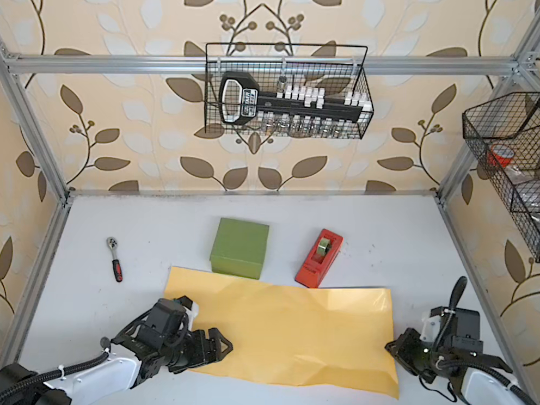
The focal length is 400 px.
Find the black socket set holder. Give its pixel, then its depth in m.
(241, 99), 0.852 m
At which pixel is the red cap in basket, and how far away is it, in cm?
(503, 158), 82.0 cm
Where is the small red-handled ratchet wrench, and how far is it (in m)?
(112, 243), 1.092 m
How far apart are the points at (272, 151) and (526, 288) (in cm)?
70.5
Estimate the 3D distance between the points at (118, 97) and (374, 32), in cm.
62.3
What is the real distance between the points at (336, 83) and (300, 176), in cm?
32.0
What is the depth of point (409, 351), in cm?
79.0
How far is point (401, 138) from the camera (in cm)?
110.7
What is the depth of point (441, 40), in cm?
90.1
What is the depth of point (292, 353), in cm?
89.8
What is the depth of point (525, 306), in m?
0.94
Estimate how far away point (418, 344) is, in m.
0.78
